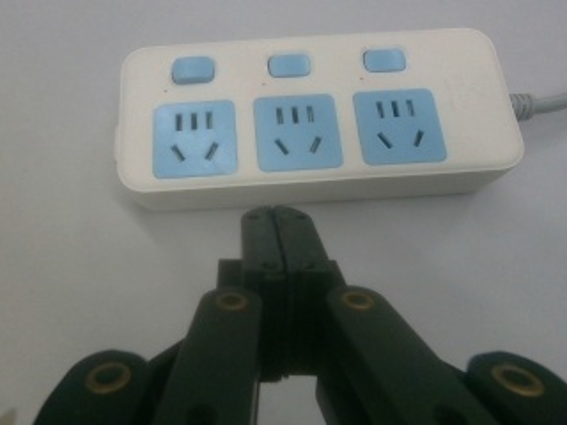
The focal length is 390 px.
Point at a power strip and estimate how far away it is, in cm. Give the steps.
Location: (307, 80)
Opposite edges: (115, 132), (511, 106)
Apparent size = sqrt((511 - 115)^2 + (132 - 106)^2) = 397 px
Actual size ≈ 16.7 cm
Distance = focal length * actual size / apparent size = 390 * 16.7 / 397 = 16.4 cm
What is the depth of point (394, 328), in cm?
6.5
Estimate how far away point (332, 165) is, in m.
0.154
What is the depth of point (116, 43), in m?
0.208
